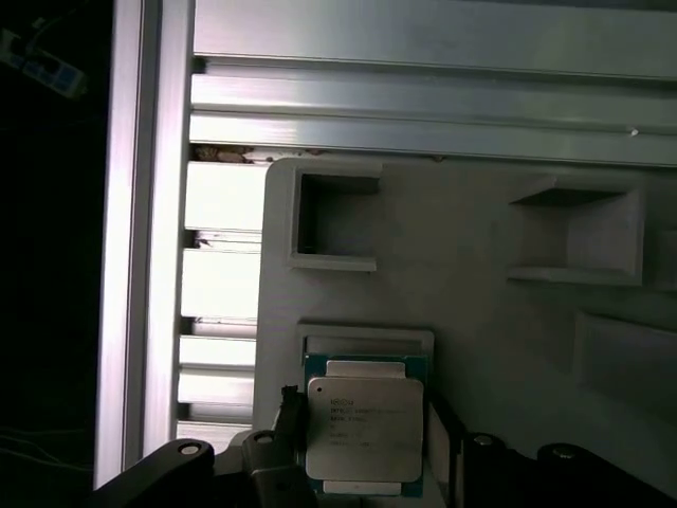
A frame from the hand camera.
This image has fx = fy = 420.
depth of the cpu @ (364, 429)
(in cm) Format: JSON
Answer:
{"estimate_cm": 15.1}
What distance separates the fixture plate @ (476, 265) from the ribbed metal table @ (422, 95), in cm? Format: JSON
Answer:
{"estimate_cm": 8.1}
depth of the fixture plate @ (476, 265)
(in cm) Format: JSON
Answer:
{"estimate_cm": 18.4}
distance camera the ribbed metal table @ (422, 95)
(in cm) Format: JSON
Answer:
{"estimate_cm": 19.1}
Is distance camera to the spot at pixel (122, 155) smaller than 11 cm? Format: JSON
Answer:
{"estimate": false}
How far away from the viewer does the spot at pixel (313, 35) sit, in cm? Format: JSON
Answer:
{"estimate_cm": 19.1}
